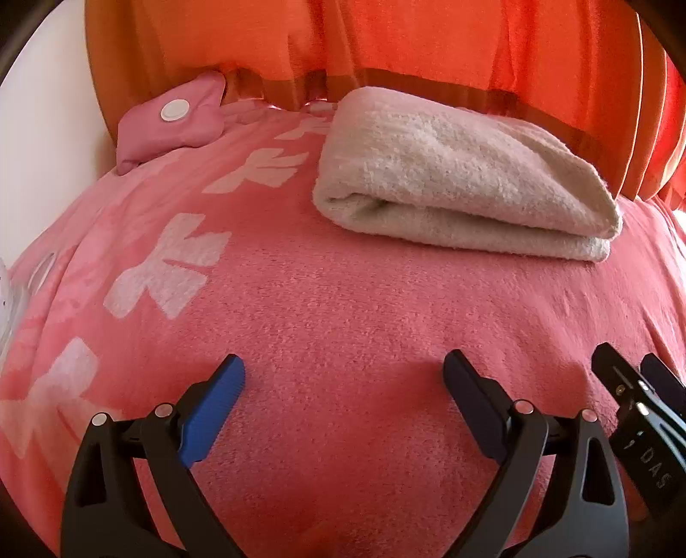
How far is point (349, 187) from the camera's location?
0.445 feet

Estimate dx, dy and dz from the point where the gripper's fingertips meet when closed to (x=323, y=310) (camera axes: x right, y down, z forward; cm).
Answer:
(-0.9, -2.1, 0.3)

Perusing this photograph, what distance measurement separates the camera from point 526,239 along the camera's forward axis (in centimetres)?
14.9

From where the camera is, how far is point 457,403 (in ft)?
0.297

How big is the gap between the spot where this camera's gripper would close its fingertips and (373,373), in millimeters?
25

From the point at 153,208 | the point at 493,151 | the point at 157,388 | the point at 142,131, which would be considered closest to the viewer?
the point at 157,388

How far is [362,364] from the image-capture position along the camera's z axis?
113mm

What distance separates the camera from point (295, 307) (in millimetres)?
134

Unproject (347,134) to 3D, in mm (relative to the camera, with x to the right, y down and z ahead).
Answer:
(3, -89, 142)

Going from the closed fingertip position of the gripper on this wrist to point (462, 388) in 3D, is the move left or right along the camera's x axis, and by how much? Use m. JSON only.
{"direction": "right", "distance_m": 0.047}

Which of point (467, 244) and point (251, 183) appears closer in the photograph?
point (467, 244)

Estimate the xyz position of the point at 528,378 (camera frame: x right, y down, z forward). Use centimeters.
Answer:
(9.2, 4.8, 10.0)

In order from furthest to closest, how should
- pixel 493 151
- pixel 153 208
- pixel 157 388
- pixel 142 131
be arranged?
pixel 142 131, pixel 153 208, pixel 493 151, pixel 157 388

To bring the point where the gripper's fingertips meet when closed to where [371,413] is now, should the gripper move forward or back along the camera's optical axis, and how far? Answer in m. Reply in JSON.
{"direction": "back", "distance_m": 0.032}

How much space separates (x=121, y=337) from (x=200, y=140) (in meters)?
0.330

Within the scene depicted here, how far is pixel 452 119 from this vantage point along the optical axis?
143mm

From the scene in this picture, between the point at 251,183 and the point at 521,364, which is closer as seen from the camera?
the point at 521,364

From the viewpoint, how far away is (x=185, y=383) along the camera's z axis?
0.105 m

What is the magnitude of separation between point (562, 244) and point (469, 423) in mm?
157

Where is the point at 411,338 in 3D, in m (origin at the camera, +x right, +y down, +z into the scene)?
(0.033, 0.027, 0.121)

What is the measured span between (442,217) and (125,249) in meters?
0.250

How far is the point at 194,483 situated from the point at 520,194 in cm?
19.3

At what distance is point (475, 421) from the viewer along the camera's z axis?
75mm

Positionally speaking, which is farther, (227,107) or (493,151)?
(227,107)

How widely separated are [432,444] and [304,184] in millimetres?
213

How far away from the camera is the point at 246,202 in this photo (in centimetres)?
20.5

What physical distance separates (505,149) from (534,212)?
0.046 m
